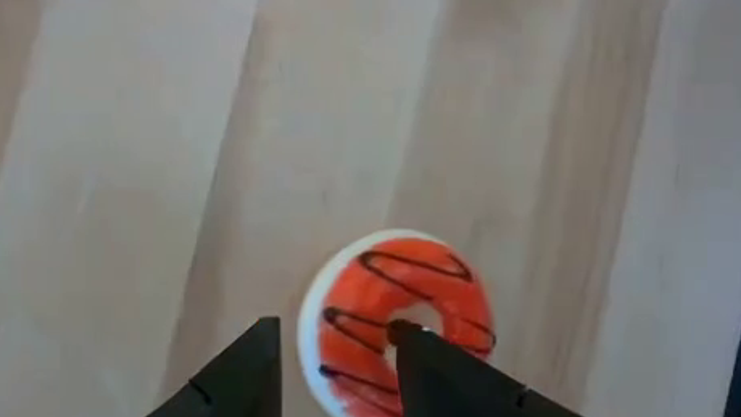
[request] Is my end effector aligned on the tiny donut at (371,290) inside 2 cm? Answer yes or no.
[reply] yes
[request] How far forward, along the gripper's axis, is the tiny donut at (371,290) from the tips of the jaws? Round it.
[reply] The gripper's remaining advance to be level with the tiny donut at (371,290) is 1 in.
